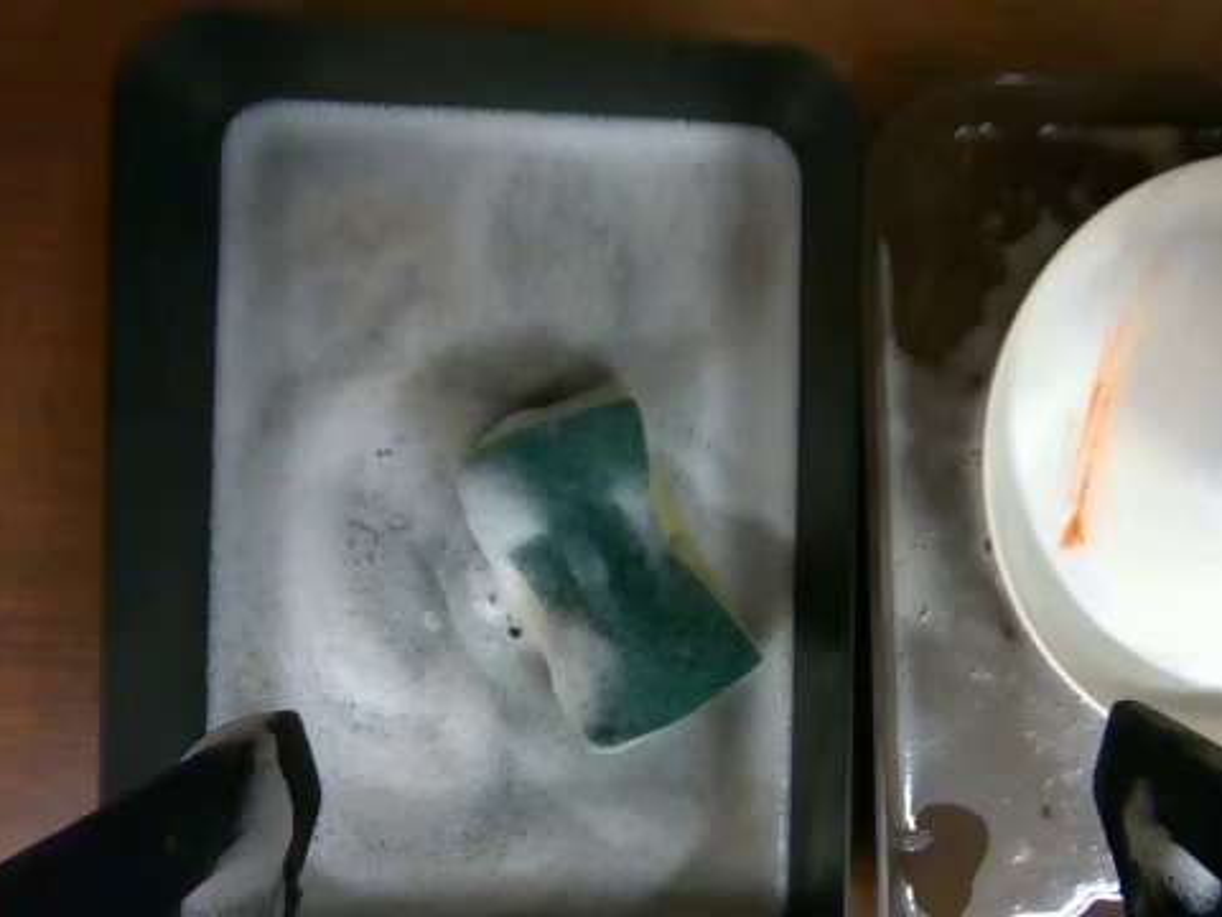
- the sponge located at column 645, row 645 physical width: 5 cm
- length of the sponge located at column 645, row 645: 9 cm
